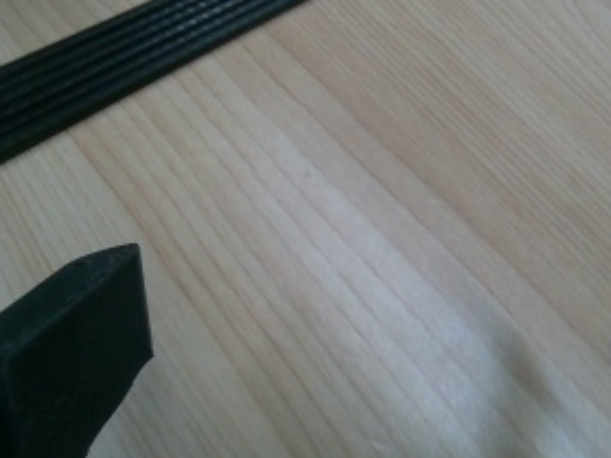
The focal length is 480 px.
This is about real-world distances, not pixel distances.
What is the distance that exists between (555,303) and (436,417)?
1.74 inches

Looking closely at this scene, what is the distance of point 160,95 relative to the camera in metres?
0.161

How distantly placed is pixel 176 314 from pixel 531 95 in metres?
0.129

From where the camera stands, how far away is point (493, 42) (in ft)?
0.534

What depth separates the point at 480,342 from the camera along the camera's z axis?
11.9 centimetres

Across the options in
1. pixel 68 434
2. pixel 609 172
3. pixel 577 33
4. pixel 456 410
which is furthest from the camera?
pixel 577 33

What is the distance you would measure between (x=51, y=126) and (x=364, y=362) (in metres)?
0.121

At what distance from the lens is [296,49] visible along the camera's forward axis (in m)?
0.166

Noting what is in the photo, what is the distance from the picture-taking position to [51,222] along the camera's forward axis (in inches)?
5.62

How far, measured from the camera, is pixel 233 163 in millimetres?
147

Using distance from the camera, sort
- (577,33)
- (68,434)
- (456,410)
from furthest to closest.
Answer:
(577,33) > (456,410) > (68,434)

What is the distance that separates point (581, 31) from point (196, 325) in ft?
0.534

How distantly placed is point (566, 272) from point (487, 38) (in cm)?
8.8

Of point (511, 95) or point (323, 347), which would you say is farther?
point (511, 95)

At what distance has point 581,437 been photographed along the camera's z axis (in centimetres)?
10.8

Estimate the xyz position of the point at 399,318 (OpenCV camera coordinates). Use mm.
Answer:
(25, 24, 123)

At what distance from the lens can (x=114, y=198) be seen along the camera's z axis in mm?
145

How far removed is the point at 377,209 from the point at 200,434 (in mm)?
75

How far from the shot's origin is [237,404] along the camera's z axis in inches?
4.61

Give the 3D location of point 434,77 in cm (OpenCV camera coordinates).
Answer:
(4.4, -5.1, 15.7)

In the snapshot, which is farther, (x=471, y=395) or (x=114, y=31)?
(x=114, y=31)

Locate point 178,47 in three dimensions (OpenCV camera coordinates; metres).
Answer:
(-0.043, -0.062, 0.165)

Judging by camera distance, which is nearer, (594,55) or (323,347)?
(323,347)
